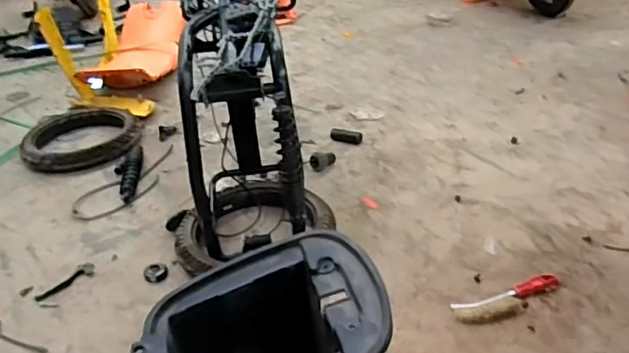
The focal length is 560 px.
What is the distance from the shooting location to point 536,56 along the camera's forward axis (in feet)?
7.255

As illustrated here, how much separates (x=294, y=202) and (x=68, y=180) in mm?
830

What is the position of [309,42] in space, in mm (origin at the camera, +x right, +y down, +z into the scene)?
(-22, -605, 2504)

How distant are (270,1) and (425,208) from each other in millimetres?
624

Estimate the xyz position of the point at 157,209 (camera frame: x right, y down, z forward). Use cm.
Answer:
(-42.3, 8.9, 150.3)

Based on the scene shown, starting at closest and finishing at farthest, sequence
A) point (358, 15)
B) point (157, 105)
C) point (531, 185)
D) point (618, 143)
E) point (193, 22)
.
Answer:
point (193, 22), point (531, 185), point (618, 143), point (157, 105), point (358, 15)

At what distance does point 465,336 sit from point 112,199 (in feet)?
3.238

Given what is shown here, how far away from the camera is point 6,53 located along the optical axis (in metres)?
2.559

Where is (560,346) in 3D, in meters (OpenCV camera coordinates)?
(0.451, 0.313, 1.024)

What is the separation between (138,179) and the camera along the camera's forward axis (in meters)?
1.603

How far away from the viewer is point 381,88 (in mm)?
2025

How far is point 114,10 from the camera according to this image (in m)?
2.615

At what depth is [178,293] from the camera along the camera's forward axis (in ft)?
2.545

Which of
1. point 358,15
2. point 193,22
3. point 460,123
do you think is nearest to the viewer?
point 193,22

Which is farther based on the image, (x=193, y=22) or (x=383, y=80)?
(x=383, y=80)

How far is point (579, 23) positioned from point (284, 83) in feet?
6.111

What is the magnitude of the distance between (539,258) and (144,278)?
0.878 m

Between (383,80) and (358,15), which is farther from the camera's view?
(358,15)

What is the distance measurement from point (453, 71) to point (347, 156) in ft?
2.437

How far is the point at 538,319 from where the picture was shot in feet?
3.536

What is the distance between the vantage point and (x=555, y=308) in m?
1.097

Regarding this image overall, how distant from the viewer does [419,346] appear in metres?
1.046
